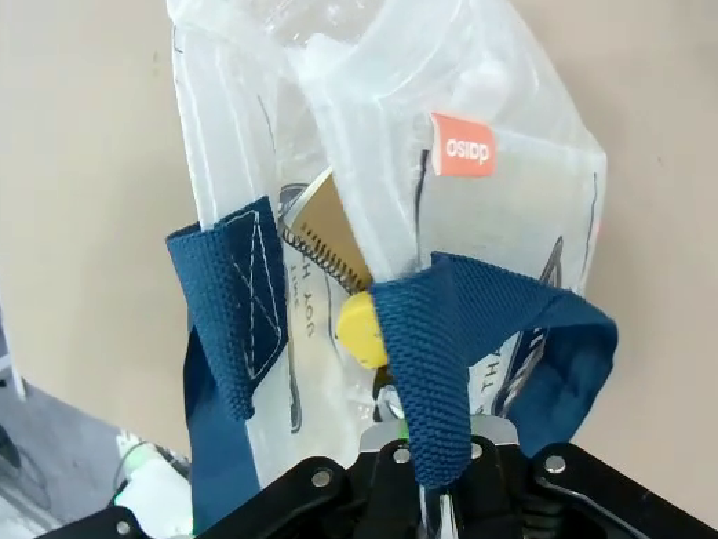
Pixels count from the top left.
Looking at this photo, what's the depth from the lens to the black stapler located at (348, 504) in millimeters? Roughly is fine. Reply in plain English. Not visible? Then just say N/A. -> N/A
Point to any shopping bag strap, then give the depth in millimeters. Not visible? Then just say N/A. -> (429, 348), 90mm
